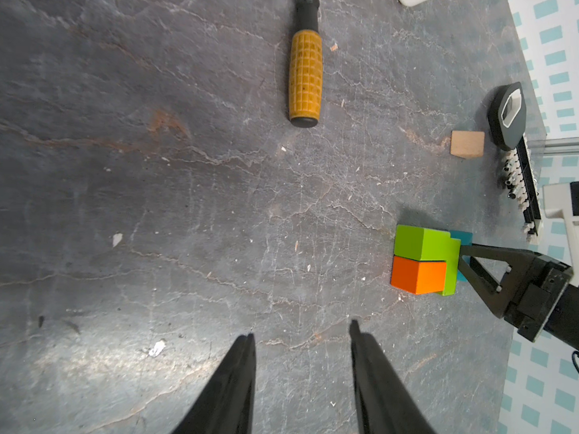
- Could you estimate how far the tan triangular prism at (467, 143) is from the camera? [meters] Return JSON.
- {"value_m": 0.331}
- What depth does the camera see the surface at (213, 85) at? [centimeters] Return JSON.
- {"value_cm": 15.2}
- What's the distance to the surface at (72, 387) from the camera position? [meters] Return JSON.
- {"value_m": 0.130}
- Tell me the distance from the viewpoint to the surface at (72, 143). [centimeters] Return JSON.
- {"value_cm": 12.0}
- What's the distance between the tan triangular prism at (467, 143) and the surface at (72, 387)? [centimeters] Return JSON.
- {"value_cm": 41.7}
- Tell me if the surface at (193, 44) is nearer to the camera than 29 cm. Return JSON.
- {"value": true}
